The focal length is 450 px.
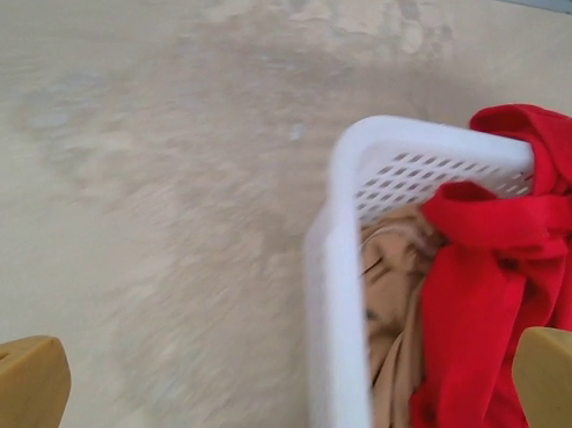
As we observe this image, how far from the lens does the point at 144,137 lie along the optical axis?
0.275m

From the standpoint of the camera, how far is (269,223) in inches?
11.83

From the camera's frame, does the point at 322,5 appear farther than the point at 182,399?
Yes

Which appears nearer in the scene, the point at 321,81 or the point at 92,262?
the point at 92,262

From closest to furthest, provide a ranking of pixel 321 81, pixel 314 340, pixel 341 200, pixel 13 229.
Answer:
pixel 341 200 → pixel 13 229 → pixel 314 340 → pixel 321 81

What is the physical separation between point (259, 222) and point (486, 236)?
0.137 meters

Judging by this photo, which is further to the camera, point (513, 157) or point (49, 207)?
point (513, 157)

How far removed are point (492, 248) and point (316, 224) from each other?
109 mm

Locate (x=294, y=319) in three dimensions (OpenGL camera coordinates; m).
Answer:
(0.006, -0.067, -0.293)

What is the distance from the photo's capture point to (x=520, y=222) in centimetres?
25.0

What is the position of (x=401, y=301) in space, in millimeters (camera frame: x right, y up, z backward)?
(73, -55, -288)

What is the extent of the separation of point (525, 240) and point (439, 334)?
7.1cm

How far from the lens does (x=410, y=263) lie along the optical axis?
0.945ft

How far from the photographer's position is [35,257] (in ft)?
0.772

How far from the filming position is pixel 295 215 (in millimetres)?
311

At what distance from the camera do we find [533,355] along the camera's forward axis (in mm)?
90

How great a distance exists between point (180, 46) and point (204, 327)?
18.5 centimetres

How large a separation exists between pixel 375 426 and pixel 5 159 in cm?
25.3

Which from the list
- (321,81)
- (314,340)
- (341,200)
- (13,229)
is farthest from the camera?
(321,81)

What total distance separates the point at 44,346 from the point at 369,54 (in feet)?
1.158

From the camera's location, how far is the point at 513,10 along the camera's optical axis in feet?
1.632

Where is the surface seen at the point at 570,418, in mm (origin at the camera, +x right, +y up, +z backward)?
(49, -35, -80)

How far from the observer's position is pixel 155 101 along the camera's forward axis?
0.931ft
